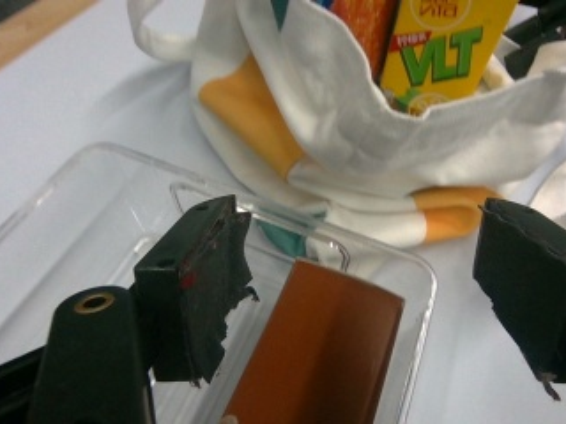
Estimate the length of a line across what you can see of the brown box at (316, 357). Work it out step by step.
True size ≈ 4.7 cm
Edge pixels: (261, 338), (383, 380)
Size in pixels = √((383 − 261)² + (380 − 338)²) = 129 px
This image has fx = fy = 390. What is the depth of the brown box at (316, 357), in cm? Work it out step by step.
Depth = focal length × true size ÷ size in pixels = 390 × 4.7 ÷ 129 = 14.2 cm
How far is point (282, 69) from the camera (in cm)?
18.2
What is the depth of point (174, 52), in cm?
28.5
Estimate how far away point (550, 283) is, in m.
0.07
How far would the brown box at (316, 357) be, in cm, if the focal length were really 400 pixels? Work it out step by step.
Depth = focal length × true size ÷ size in pixels = 400 × 4.7 ÷ 129 = 14.6 cm
